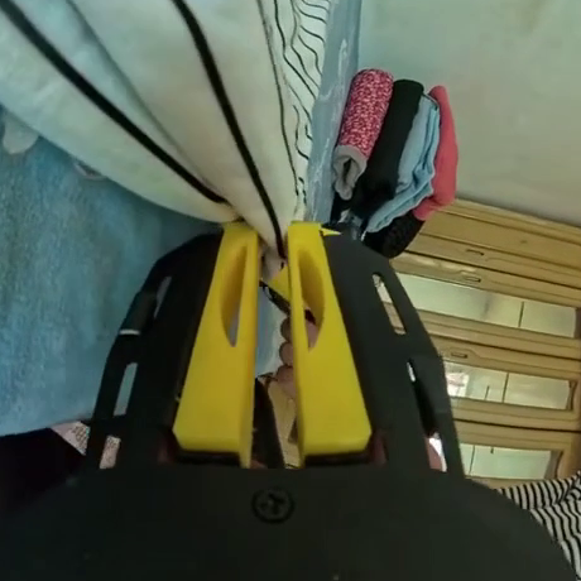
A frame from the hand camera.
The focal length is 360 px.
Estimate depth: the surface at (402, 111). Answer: ~110.7 centimetres
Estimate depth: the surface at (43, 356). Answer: ~11.8 centimetres
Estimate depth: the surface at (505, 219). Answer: ~198.0 centimetres
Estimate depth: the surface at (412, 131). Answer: ~111.0 centimetres
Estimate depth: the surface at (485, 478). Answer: ~177.1 centimetres
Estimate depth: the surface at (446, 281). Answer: ~195.9 centimetres
